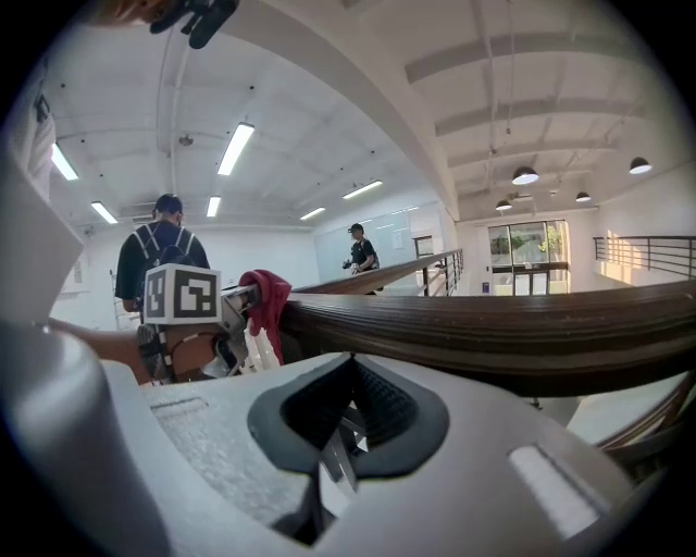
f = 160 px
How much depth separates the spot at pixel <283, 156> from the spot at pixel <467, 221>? 2.62 m
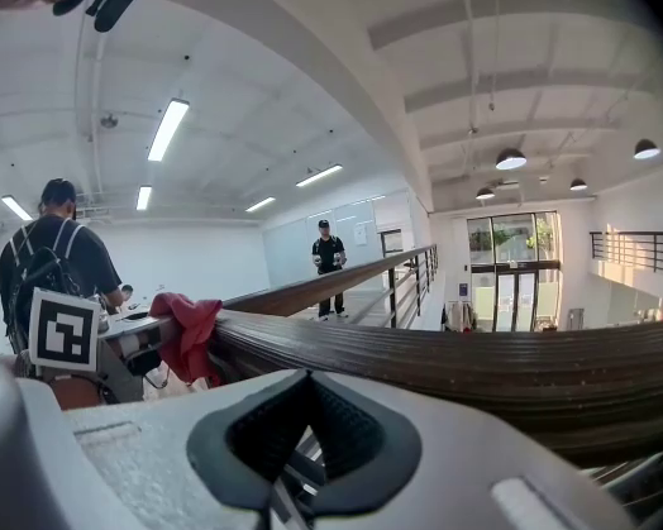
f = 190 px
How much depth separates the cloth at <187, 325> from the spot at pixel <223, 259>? 5.45 m
